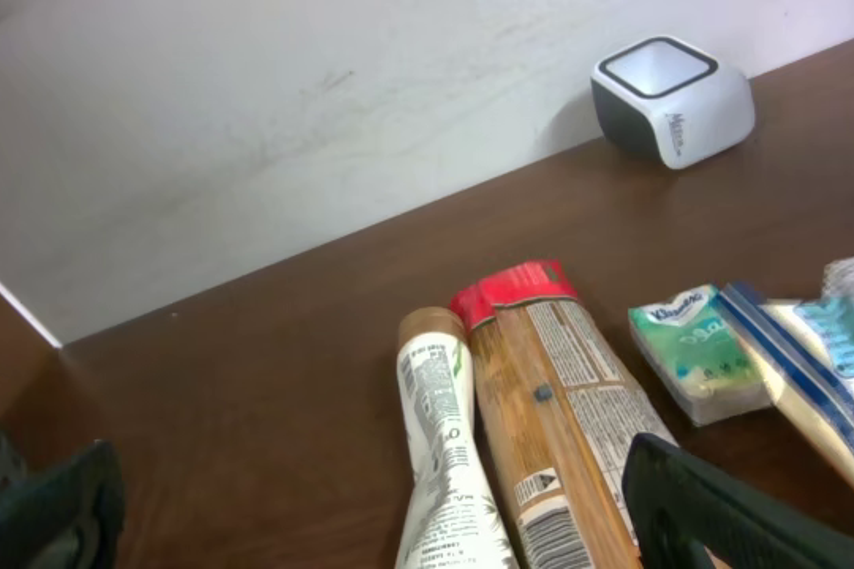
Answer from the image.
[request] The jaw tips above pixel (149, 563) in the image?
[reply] yes
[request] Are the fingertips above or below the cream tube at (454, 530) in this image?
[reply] above
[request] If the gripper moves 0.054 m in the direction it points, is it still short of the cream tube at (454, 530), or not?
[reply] yes
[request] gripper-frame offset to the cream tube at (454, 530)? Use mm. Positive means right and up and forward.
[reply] (34, -119, 81)
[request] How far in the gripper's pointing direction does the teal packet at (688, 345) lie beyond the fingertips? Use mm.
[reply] 157
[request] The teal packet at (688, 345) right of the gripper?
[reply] yes
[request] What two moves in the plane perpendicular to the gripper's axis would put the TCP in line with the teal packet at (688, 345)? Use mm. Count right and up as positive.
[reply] (164, -74)
